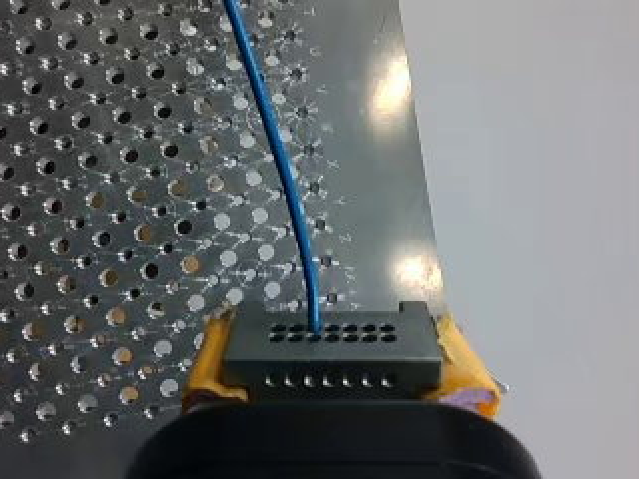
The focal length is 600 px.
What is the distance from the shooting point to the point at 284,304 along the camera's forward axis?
0.313 meters

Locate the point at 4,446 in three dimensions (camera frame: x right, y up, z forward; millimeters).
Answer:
(-154, -101, 293)

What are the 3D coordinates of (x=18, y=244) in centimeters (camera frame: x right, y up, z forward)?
(-14.8, -0.3, 29.8)

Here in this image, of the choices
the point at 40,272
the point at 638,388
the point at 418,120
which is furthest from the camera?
the point at 638,388

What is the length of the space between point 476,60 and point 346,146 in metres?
0.093

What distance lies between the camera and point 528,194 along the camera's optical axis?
1.145 feet

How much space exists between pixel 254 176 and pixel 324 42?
3.14 inches

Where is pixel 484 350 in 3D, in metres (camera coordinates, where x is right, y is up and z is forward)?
(0.095, -0.064, 0.347)

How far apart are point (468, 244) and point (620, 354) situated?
0.388 feet

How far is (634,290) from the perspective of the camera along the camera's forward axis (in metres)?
0.362

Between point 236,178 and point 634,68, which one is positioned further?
point 634,68

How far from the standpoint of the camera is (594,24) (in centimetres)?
35.3

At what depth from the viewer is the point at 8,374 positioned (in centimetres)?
29.5

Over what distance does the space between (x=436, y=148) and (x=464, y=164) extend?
19mm

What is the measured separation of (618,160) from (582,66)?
5.9cm

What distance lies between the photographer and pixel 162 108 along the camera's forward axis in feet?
1.022

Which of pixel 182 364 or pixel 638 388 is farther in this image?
pixel 638 388

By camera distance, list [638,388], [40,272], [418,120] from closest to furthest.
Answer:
[40,272] → [418,120] → [638,388]

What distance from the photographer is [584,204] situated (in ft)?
1.163

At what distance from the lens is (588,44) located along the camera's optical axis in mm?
352

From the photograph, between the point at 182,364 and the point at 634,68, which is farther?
the point at 634,68

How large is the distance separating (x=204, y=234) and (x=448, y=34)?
0.175 meters

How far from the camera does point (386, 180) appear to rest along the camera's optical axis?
32.2 cm
